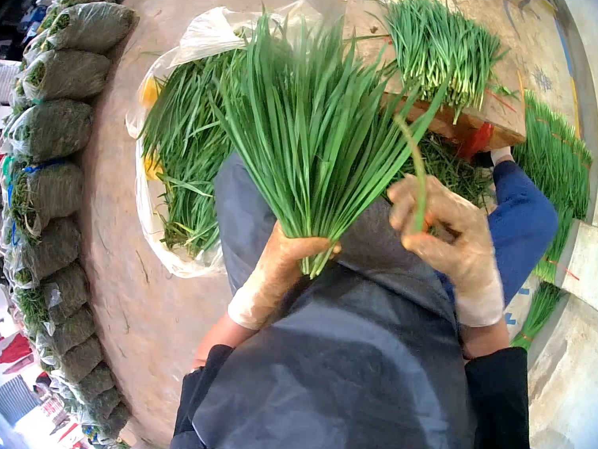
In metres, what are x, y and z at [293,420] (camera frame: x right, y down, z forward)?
(-0.007, 0.168, 0.158)

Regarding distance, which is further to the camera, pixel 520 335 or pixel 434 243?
pixel 520 335

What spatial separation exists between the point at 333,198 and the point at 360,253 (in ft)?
0.468

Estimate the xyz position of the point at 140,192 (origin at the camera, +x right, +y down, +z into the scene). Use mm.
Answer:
(-383, -79, 494)

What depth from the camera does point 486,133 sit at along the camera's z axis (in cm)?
42.3

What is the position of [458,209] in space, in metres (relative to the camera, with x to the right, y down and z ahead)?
(0.131, -0.013, 0.168)

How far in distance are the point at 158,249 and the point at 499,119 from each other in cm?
86.5

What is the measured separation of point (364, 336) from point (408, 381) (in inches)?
3.25

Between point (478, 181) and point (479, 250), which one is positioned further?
point (478, 181)

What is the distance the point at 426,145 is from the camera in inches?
23.96

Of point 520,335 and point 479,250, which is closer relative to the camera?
point 479,250

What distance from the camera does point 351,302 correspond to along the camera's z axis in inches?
13.43

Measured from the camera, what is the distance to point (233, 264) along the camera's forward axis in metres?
0.432

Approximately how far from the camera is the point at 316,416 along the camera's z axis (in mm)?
161

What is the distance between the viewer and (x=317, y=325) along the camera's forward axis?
0.975 ft

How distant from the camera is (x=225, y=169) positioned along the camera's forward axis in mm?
417

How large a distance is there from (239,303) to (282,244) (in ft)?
0.402

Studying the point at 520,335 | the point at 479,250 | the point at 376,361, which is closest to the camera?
the point at 479,250

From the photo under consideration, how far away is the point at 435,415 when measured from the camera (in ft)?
0.480

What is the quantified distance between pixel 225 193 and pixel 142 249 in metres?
0.946

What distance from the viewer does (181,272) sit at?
504 mm

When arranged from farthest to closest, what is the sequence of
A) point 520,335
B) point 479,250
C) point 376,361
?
point 520,335 > point 376,361 > point 479,250

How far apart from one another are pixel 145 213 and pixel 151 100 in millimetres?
277
